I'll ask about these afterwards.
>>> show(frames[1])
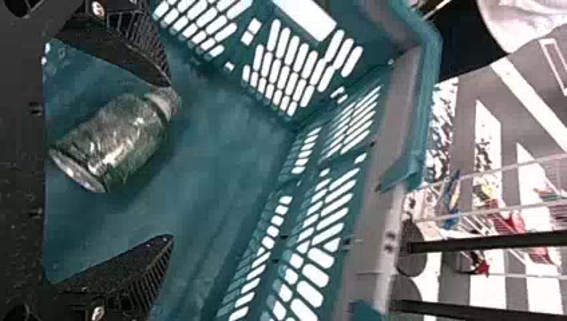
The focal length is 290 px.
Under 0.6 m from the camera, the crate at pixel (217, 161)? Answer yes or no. Yes.
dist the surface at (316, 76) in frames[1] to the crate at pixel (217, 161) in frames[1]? 0.22 m.
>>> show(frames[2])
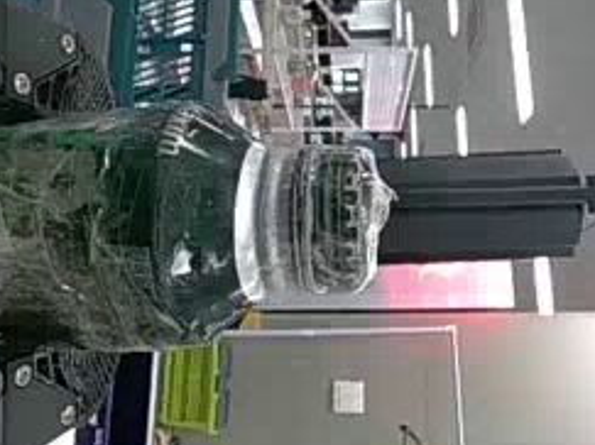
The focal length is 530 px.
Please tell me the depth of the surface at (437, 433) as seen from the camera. 2.09 m.
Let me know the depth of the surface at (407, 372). 2.16 m.
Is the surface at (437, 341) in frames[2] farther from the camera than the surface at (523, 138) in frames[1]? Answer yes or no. No.
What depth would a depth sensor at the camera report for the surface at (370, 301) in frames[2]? 2.30 m.
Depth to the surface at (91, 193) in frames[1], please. 0.31 m.
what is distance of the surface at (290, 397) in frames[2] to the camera 2.20 m.
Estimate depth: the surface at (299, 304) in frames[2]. 2.32 m.
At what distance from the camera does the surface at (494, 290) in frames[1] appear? 2.16 m.
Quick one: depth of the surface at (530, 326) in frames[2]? 2.14 m.
